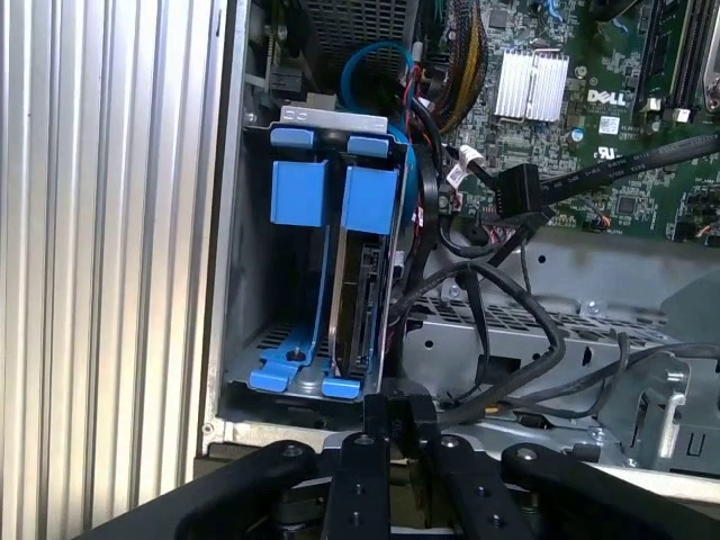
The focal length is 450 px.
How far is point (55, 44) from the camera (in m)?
0.332
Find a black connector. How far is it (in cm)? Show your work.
Position in the image: (519, 196)
Edges: (514, 167), (520, 214)
Size in pixels = √((520 - 514)² + (214 - 167)²) = 47 px
Actual size ≈ 1.3 cm
Depth = focal length · actual size / size in pixels = 450 · 1.3 / 47 = 12.4 cm
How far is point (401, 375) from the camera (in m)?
0.248
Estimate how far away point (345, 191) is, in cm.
18.4
